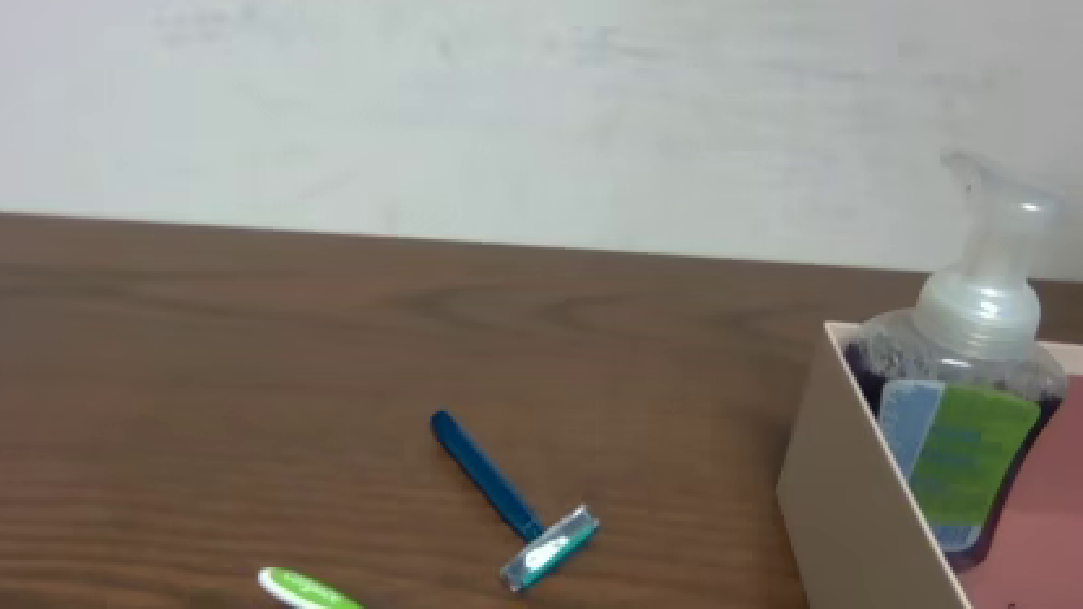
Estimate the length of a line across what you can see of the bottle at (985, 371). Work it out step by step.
Physical size: about 7.2 cm
Endpoints: (877, 318), (1057, 406)
Apparent size = sqrt((1057 - 877)^2 + (406 - 318)^2) = 200 px
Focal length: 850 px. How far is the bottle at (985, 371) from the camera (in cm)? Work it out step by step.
Depth = focal length * physical size / apparent size = 850 * 7.2 / 200 = 30.6 cm
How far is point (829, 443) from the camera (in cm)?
33.1
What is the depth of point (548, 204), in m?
0.603
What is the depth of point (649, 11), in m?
0.538
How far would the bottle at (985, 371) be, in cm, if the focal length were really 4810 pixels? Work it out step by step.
Depth = focal length * physical size / apparent size = 4810 * 7.2 / 200 = 173.2 cm
